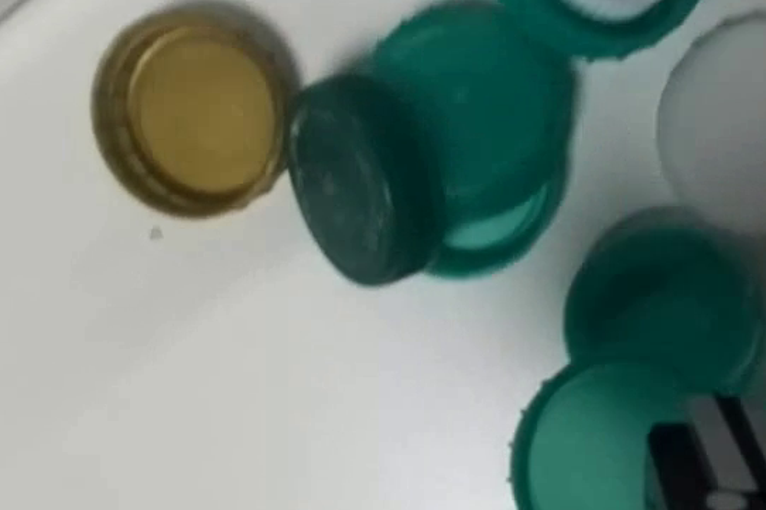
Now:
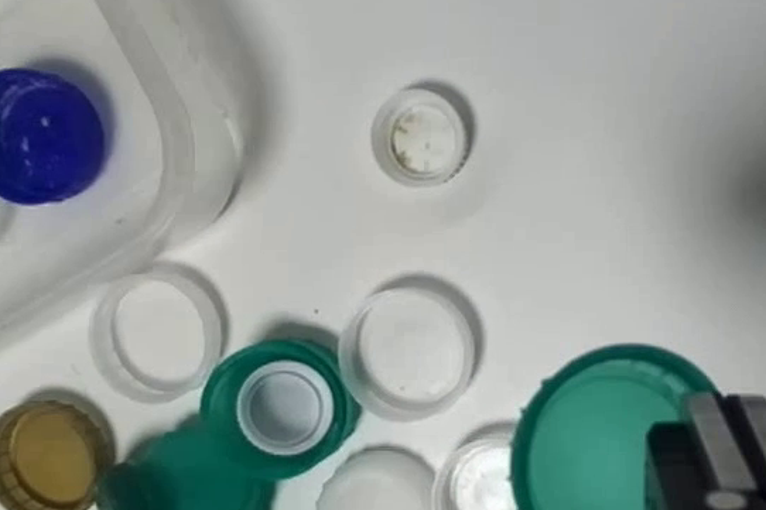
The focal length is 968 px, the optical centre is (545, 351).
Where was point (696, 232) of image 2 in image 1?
out of view
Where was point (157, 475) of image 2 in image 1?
[401, 84]
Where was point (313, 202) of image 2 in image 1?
out of view
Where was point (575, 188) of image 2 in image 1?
out of view
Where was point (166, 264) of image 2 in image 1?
out of view
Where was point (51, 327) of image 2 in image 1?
out of view
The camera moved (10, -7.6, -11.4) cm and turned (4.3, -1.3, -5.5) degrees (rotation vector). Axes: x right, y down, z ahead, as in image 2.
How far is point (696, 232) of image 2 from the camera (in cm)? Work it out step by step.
Match in image 1: out of view, so can't triangulate
Depth ≈ 27.8 cm
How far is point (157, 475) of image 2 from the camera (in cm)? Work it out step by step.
Match in image 1: (401, 84)
Lens distortion: small
With the camera's turn undone = (401, 84) rotated by (-4.3, 1.3, 5.5) degrees = (448, 150)
Disparity in y = 150 - 475 = -325 px
Pixels from centre = 150 - 351 = -201 px
Depth = (focal length * move down - pixels from centre * move ahead) / disparity = (968 * (-7.6) - (-201) * (-11.4)) / (-325) = (-7356.8 - 2291.4) / (-325) = -9648.2 / (-325) = 29.7 cm
